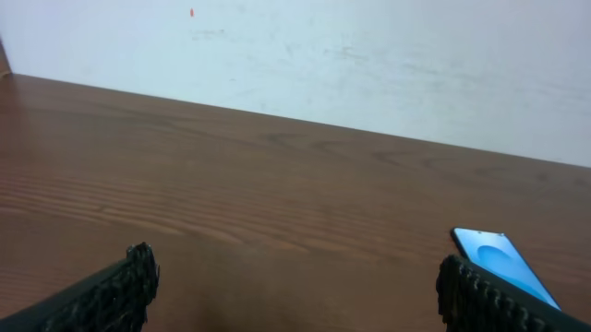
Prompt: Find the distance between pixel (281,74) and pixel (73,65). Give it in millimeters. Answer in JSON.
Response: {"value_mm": 410}

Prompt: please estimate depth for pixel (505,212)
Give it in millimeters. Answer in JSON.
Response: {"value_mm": 454}

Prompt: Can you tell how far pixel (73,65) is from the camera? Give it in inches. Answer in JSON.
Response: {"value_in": 23.0}

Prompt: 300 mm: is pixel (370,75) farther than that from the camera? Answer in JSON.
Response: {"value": true}

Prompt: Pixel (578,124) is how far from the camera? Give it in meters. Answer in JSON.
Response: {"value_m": 0.608}

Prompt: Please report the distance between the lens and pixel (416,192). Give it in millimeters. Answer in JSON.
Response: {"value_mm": 461}

